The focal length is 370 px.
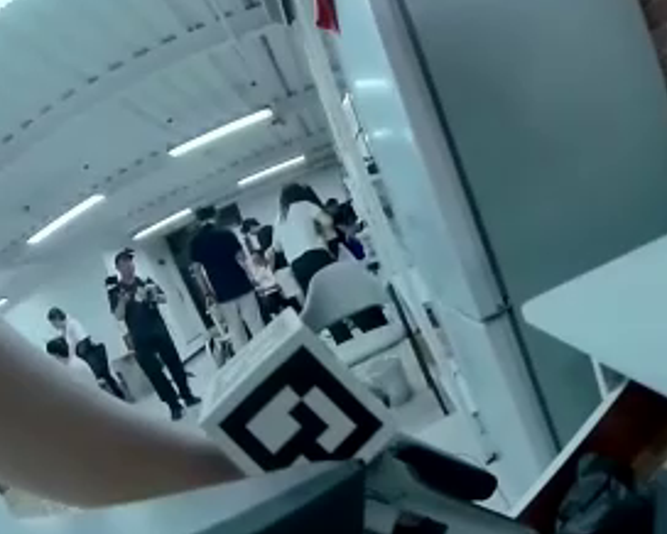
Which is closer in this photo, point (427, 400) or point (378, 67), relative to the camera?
point (378, 67)

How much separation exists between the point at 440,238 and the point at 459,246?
0.068m

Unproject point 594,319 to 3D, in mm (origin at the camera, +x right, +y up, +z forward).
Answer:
(216, -46, 258)

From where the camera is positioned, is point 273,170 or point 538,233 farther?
point 273,170

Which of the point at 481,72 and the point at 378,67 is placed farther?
the point at 378,67

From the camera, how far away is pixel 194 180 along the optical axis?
16.496ft

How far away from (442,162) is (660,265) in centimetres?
33.2

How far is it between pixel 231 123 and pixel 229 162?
2.651 feet

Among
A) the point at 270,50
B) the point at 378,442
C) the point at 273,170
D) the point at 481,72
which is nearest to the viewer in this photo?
the point at 378,442

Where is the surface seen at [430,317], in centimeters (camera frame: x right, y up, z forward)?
(27.5, -14.9, 106.8)

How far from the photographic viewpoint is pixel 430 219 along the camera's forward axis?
595 mm

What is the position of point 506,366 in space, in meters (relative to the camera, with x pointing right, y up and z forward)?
(0.268, -0.165, 0.541)

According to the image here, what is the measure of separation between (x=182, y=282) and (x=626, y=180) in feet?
20.902

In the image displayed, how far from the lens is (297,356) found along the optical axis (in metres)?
0.174

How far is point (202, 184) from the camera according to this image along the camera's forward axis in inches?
197.97

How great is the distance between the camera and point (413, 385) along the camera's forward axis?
1966mm

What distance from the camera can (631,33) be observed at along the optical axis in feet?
1.579

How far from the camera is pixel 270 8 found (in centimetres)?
258.4

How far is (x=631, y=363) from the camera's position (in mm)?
181

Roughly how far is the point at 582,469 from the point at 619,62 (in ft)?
2.263

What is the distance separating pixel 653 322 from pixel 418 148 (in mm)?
395

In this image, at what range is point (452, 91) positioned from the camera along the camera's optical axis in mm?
507

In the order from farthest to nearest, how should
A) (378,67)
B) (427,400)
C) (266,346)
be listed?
(427,400) > (378,67) > (266,346)
